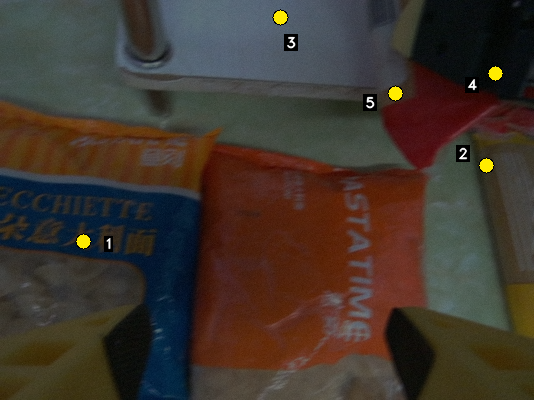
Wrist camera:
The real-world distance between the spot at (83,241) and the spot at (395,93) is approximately 20 cm.
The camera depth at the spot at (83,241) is 19 cm.
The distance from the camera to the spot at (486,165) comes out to 32 cm.
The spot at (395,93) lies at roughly 19 cm from the camera.
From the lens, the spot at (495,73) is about 13 cm away.
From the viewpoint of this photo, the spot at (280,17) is 25 cm away.
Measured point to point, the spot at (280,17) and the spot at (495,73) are 17 cm apart.
